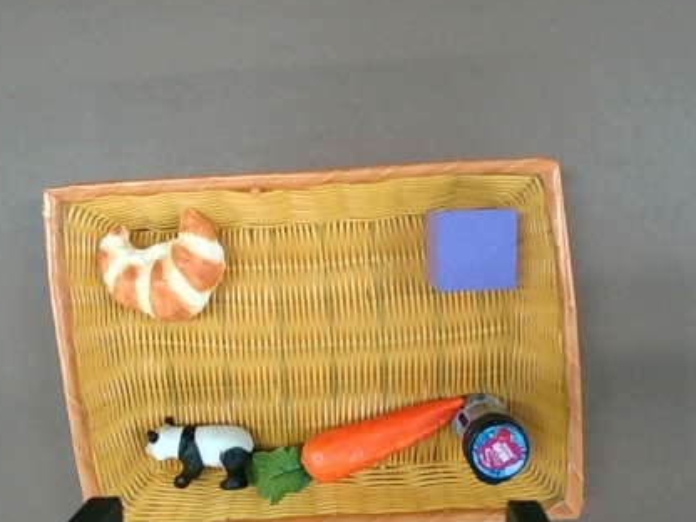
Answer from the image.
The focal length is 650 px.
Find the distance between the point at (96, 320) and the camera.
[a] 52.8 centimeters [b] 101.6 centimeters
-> a
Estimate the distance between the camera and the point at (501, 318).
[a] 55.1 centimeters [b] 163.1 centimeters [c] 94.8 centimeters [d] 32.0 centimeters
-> a
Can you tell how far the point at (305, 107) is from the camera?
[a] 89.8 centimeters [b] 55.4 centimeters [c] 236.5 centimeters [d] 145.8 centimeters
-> b
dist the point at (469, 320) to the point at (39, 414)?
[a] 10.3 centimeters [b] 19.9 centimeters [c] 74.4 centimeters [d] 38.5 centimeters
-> d
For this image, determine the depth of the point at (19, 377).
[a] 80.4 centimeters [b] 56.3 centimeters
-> b
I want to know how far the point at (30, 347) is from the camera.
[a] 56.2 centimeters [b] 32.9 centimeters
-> a
